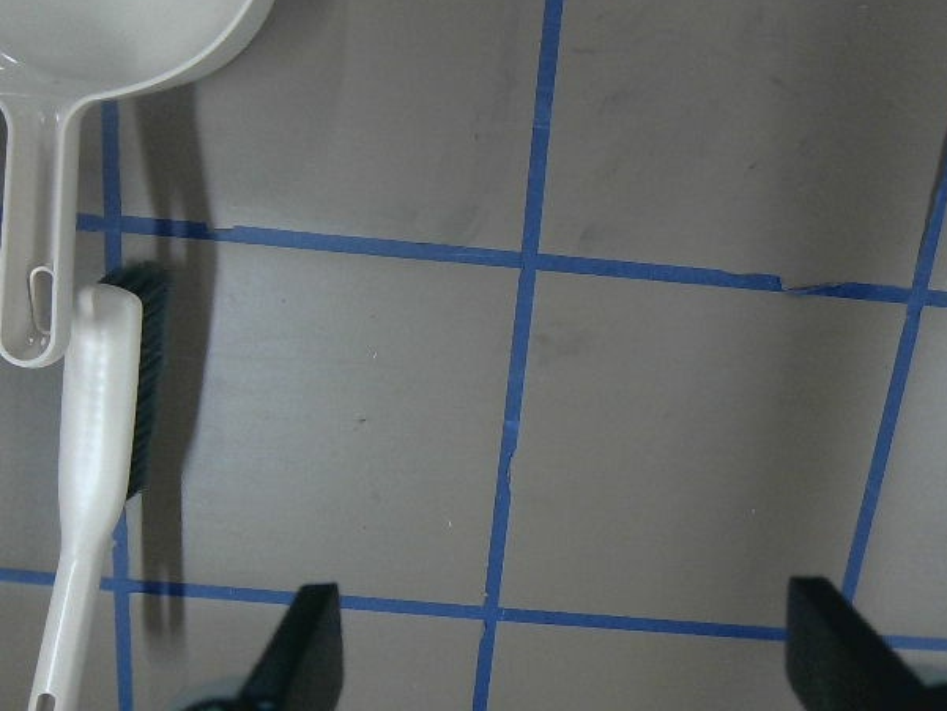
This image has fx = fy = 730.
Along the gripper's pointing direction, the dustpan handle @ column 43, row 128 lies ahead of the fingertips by 8 in.
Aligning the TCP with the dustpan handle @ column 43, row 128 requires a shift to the left.
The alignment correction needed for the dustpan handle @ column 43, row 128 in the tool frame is 9 in left and 5 in up.
